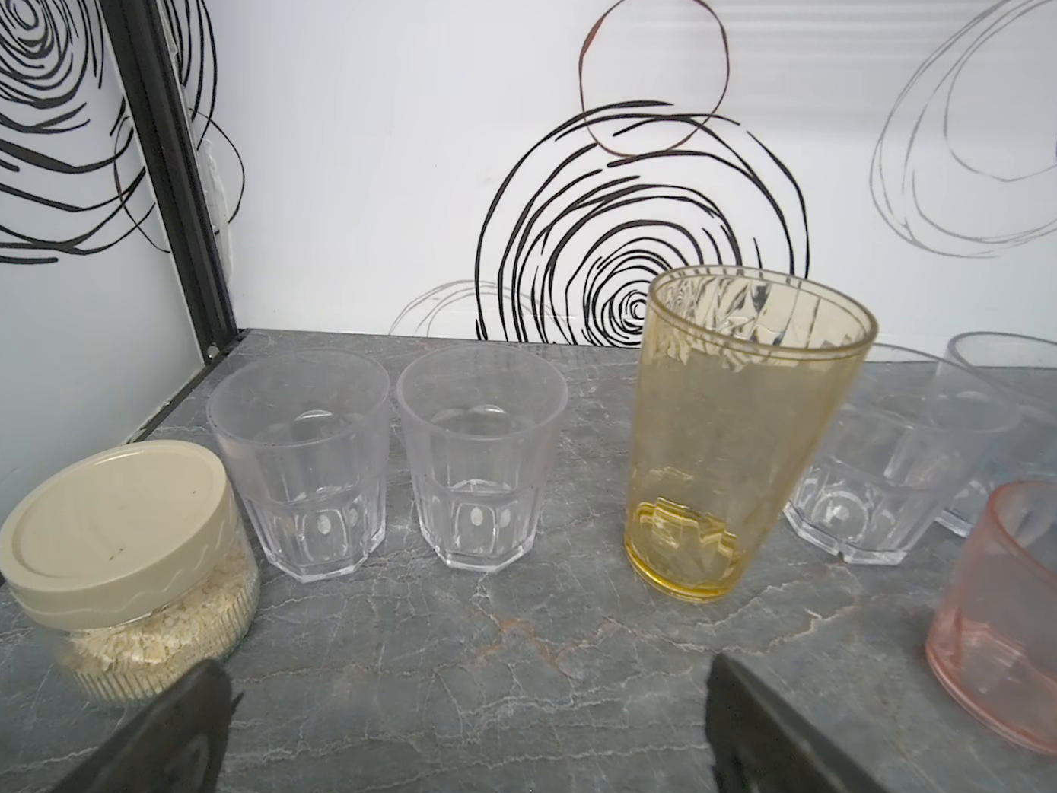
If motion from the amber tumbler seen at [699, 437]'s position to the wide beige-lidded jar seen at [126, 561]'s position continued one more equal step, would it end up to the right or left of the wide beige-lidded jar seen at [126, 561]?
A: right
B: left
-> B
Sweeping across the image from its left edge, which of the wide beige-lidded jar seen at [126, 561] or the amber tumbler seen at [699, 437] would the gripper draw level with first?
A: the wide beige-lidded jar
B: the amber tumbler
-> A
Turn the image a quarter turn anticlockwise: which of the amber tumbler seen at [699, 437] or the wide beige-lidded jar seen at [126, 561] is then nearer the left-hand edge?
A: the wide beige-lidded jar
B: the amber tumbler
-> B
